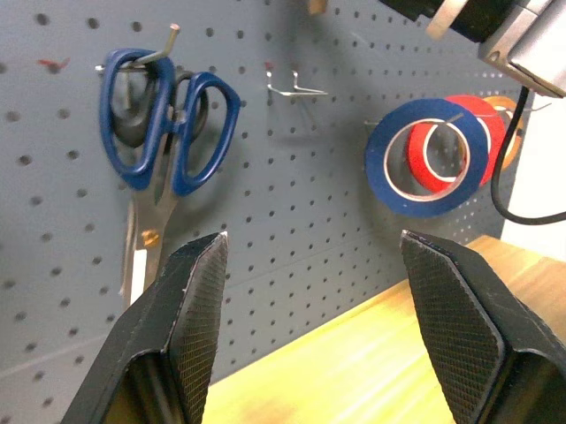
Q: Which one is more distant from the lens: the spot at pixel x=419, y=276 or the spot at pixel x=281, y=272?
A: the spot at pixel x=281, y=272
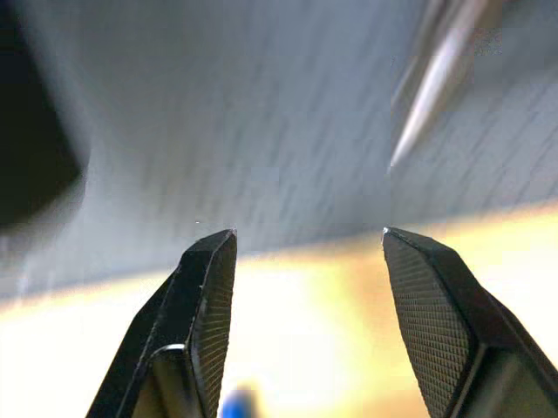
Q: Which one is more distant from the lens: the spot at pixel x=152, y=320 or the spot at pixel x=330, y=65?
A: the spot at pixel x=330, y=65
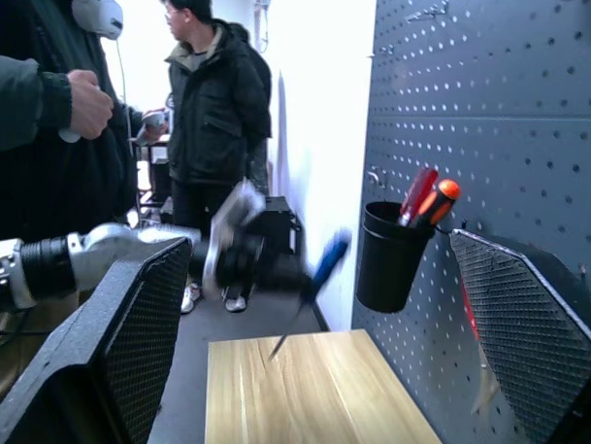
Q: Which one is more distant from the lens: the spot at pixel x=545, y=26 or the spot at pixel x=153, y=301?
A: the spot at pixel x=545, y=26
